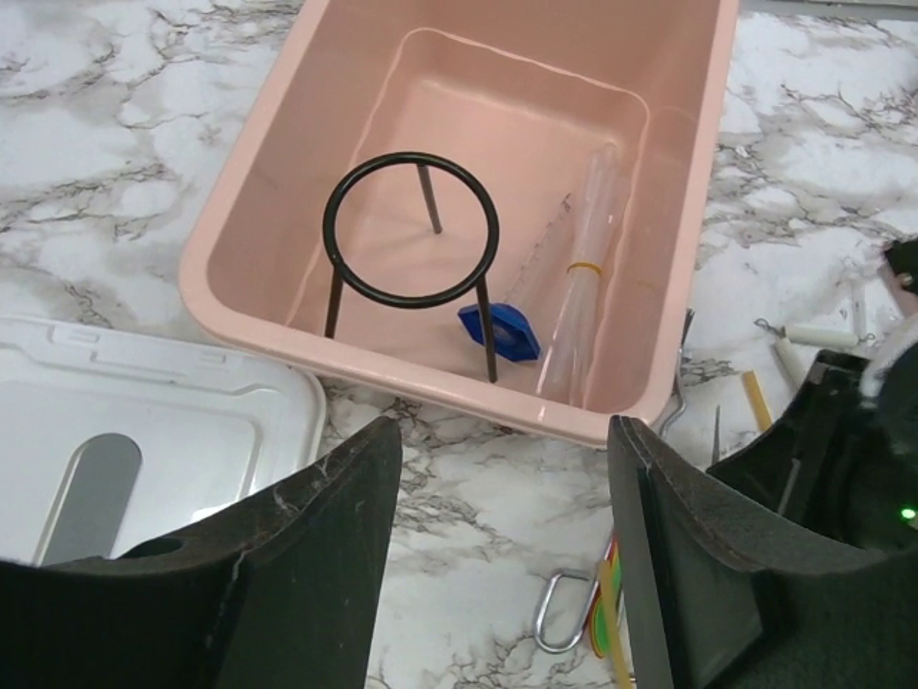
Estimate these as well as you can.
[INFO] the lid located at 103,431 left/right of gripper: left
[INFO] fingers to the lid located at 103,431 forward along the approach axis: 11.0 centimeters
